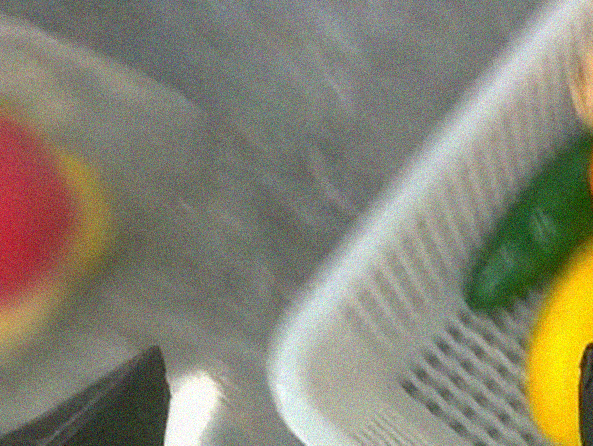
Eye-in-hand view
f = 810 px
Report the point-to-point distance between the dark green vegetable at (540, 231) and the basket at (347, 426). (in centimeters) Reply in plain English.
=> Straight-line distance, the dark green vegetable at (540, 231) to the basket at (347, 426): 14.3 cm.
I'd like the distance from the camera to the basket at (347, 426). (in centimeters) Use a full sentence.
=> The camera sees the basket at (347, 426) at a depth of 33.3 cm.
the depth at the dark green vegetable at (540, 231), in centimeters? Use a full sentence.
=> Relative to the camera, the dark green vegetable at (540, 231) sits at a depth of 39.3 cm.
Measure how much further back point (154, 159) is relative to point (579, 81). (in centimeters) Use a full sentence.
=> The additional distance from the camera to point (154, 159), beyond point (579, 81), is 9.7 cm.
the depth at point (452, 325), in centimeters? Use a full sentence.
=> The z-distance from the camera to point (452, 325) is 42.2 cm.
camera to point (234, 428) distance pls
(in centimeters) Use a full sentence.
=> Point (234, 428) appears at a camera distance of 42.9 cm.
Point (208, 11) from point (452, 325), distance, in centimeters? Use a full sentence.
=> The distance of point (208, 11) from point (452, 325) is about 24.2 cm.
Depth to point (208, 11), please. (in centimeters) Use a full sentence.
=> Relative to the camera, point (208, 11) sits at a depth of 50.2 cm.
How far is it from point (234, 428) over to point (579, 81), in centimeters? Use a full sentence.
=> The vector from point (234, 428) to point (579, 81) has a length of 25.1 cm.
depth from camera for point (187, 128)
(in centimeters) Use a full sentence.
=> The distance from the camera to point (187, 128) is 48.2 cm.
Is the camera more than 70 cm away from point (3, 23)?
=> No.
